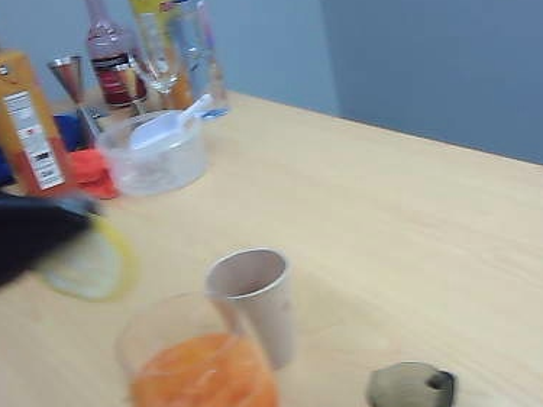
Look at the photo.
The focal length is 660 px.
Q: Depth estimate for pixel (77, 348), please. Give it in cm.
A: approximately 68.2 cm
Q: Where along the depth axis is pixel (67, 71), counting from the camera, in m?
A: approximately 1.083 m
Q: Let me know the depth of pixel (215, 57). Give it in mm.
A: approximately 1171 mm
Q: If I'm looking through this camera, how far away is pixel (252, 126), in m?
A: approximately 1.157 m
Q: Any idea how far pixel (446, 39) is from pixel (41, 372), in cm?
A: approximately 172.6 cm
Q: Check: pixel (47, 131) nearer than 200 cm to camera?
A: yes
